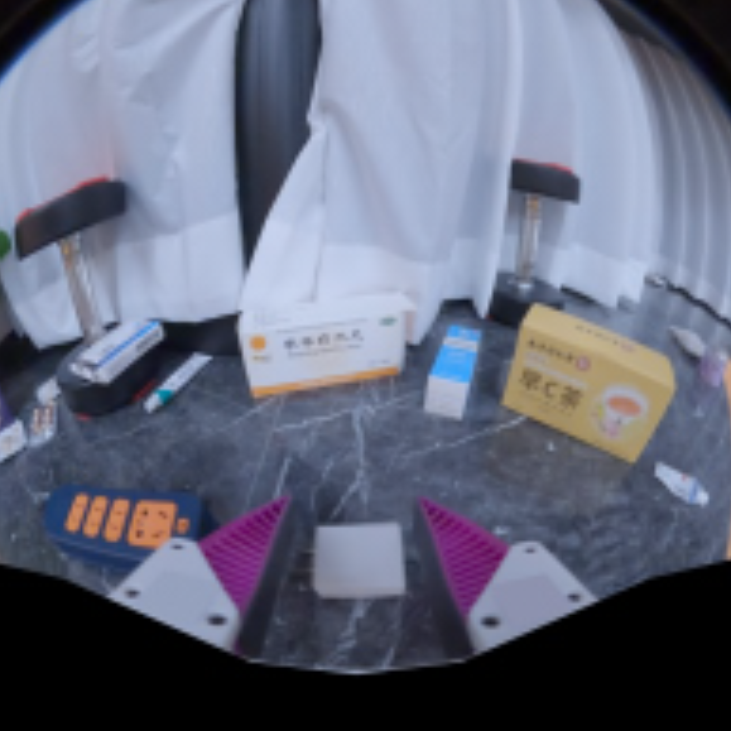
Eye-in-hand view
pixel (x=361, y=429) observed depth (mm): 306
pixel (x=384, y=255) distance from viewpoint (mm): 359
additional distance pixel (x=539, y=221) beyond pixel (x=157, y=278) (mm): 107
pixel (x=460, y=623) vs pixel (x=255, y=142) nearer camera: pixel (x=460, y=623)
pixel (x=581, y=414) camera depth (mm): 270
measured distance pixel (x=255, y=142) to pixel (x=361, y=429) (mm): 318
